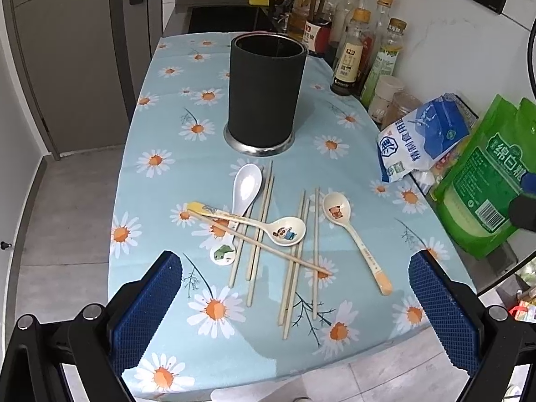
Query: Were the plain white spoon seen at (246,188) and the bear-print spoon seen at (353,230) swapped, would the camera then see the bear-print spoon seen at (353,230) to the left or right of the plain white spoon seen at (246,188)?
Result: left
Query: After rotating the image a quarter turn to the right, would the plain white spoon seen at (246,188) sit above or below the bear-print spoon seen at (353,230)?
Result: above
